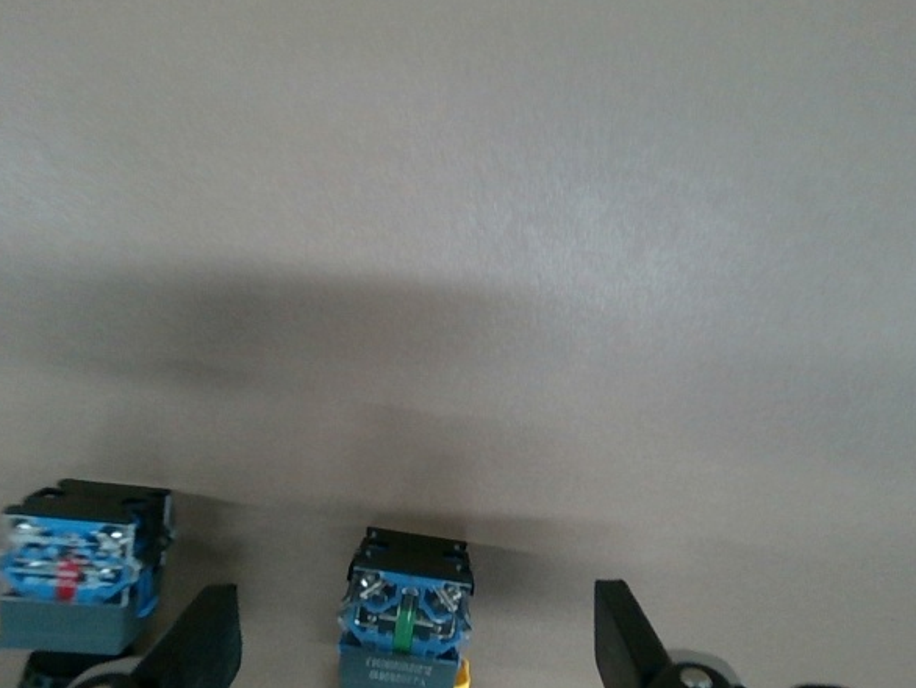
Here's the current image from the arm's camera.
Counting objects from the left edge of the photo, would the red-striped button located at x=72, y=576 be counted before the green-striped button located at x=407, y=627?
yes

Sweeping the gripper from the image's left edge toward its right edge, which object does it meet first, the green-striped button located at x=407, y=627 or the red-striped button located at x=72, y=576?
the red-striped button

